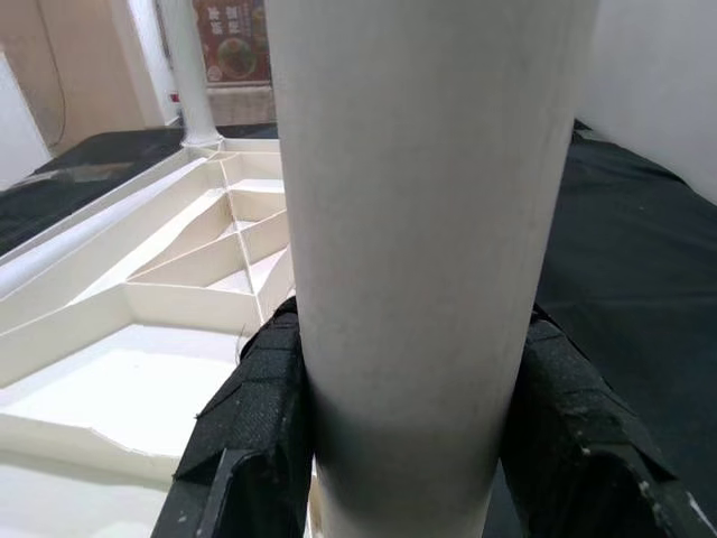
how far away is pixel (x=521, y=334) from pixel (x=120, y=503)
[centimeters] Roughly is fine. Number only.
21

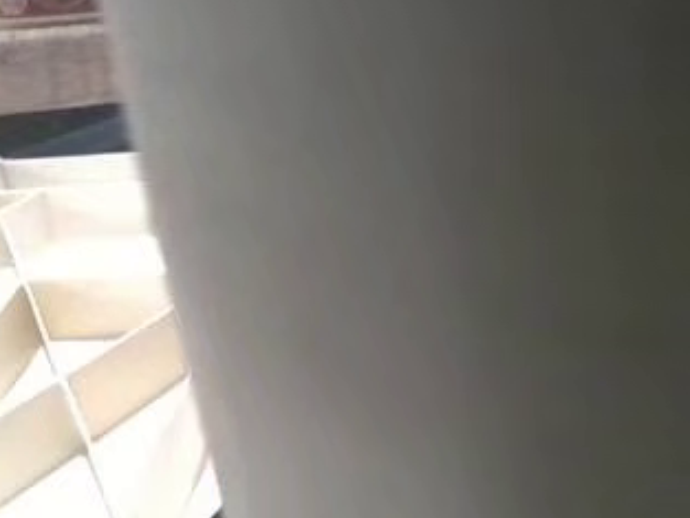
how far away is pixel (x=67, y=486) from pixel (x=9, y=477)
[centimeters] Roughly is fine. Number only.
2

